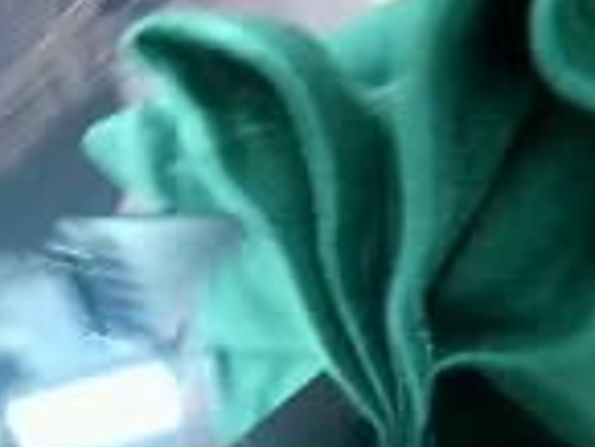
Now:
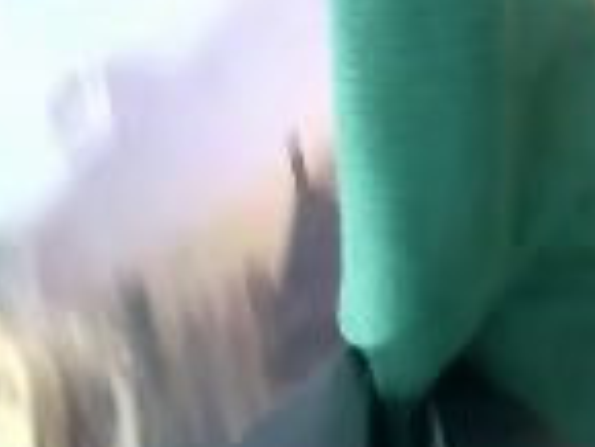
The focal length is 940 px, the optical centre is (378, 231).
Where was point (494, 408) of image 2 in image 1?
on the gripper
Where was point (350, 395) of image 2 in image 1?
on the gripper
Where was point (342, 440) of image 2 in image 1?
on the gripper
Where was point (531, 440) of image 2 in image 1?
on the gripper
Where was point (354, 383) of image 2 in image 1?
on the gripper
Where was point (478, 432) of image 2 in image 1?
on the gripper
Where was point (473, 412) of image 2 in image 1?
on the gripper
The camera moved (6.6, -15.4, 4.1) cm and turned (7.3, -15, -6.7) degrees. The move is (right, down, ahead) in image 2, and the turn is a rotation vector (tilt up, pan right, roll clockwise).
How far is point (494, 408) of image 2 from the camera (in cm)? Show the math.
Match in image 1: it moves with the camera, so can't triangulate
Depth: about 13.2 cm
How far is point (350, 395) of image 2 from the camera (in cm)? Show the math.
Match in image 1: it moves with the camera, so can't triangulate
Depth: about 13.6 cm
